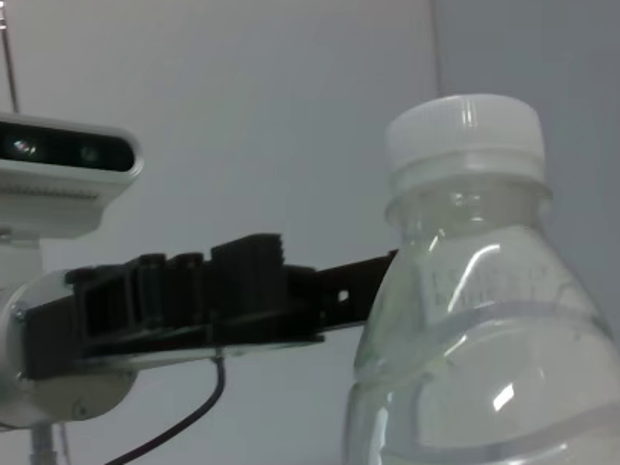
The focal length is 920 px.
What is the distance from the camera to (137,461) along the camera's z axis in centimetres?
76.5

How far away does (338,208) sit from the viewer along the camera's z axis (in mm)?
819

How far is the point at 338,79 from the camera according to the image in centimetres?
81.3

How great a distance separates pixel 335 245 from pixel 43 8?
1.023 feet

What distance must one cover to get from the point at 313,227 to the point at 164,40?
0.665 ft

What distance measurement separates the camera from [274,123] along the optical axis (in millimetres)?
793

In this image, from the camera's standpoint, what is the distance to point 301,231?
808 mm

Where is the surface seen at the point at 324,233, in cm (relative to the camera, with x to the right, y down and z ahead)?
(1.3, 0.1, 81.6)

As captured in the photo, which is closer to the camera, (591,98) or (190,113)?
(591,98)

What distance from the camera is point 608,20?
25.01 inches

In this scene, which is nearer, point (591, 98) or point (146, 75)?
point (591, 98)

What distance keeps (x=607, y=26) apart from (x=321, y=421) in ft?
1.34

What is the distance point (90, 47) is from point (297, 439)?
380 mm

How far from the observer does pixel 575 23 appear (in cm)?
66.7

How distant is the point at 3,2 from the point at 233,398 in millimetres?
372

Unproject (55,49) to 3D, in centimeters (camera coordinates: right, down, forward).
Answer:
(-20.0, -14.3, 72.4)

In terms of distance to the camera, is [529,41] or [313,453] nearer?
[529,41]

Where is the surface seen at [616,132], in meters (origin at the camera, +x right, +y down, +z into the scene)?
(0.207, -0.067, 0.640)

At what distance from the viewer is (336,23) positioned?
31.91 inches

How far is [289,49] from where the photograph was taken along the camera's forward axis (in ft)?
2.61

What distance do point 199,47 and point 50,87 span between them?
12.6 centimetres
